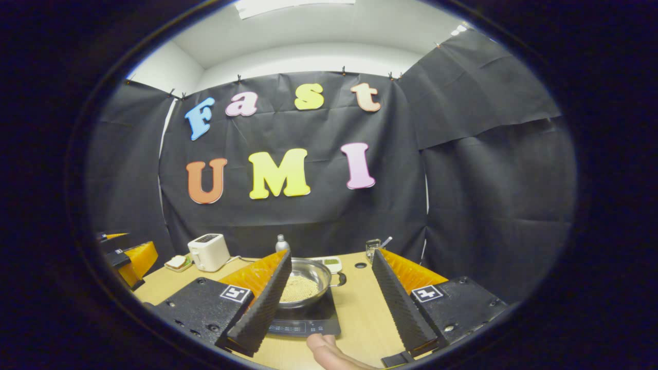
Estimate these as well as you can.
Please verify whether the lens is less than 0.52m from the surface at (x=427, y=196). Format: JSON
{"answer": false}
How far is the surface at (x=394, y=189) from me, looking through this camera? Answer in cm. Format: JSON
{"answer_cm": 98.4}
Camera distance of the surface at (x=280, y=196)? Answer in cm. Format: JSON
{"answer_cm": 95.0}
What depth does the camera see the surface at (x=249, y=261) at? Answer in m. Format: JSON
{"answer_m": 0.738}
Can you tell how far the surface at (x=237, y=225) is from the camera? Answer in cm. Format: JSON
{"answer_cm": 90.5}
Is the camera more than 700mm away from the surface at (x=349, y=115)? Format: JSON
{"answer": true}
